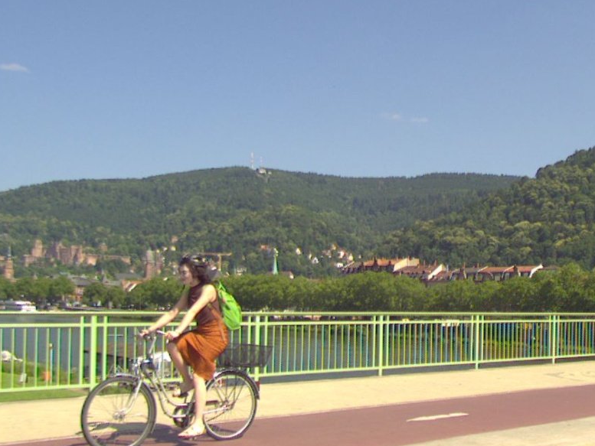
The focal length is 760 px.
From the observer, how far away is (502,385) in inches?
446

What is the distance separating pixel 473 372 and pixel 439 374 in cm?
94

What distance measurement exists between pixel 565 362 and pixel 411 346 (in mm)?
4305

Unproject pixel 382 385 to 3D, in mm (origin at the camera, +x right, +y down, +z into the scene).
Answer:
(1277, 2337, 11179)

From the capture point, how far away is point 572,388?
36.8 ft

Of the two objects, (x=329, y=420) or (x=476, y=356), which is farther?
(x=476, y=356)

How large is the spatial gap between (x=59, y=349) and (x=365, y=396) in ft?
12.9

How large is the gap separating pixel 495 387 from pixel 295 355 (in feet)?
10.1

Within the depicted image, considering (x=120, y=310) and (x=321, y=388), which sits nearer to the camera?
(x=120, y=310)

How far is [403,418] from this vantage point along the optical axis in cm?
824

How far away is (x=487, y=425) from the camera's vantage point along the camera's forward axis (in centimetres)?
787

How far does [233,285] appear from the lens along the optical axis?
7120mm

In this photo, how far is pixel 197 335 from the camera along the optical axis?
22.9 feet

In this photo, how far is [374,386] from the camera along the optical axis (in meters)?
10.9

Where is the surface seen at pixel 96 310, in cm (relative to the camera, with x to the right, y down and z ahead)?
(-252, 108, 980)

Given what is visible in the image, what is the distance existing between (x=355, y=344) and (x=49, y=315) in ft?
16.1

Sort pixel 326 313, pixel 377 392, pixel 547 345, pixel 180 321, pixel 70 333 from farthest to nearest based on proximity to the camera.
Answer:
pixel 547 345
pixel 326 313
pixel 377 392
pixel 70 333
pixel 180 321

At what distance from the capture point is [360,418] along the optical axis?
8.25 meters

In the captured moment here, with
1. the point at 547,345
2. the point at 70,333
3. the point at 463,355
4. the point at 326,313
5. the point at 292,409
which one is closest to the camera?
the point at 292,409

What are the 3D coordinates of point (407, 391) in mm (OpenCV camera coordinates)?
(1566, 2293, 10546)

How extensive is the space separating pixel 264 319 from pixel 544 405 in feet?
13.7

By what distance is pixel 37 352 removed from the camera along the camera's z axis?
940 cm
